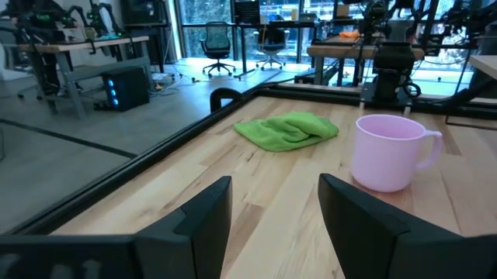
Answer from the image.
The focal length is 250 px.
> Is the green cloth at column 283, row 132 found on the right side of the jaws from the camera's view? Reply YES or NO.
YES
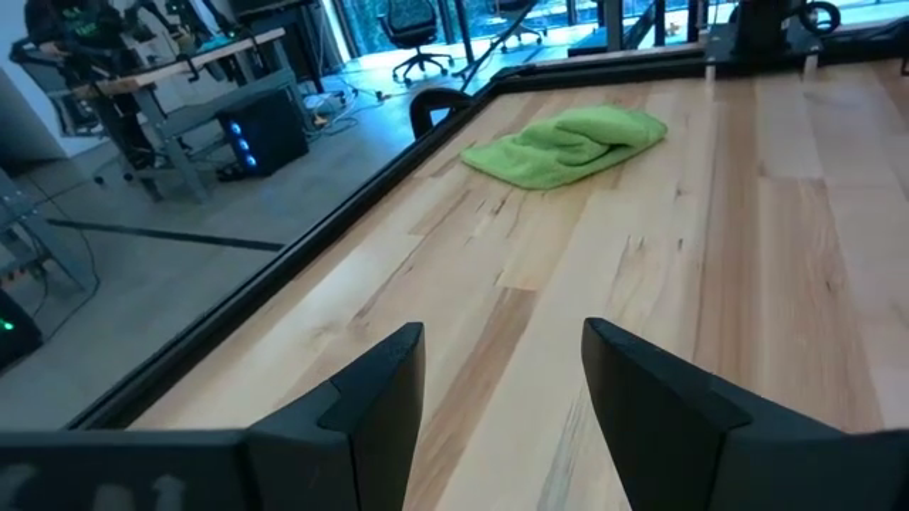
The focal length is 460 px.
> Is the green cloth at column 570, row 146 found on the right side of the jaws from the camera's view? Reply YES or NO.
YES
